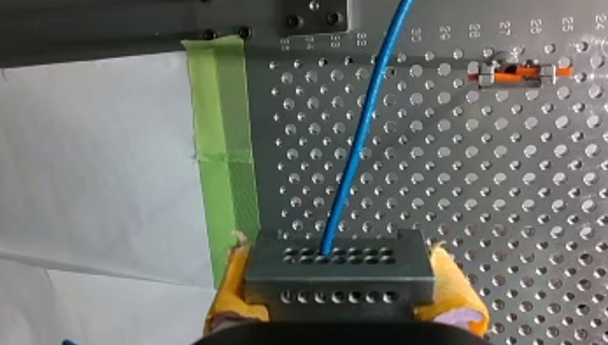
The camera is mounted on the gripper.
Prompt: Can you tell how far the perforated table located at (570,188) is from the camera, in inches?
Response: 14.5in

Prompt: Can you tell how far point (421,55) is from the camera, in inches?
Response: 15.0in

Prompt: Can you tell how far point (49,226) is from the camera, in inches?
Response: 20.9in

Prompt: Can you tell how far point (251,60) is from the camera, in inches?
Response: 16.6in

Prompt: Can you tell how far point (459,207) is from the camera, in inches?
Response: 15.6in

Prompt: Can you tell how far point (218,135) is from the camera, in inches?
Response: 17.5in

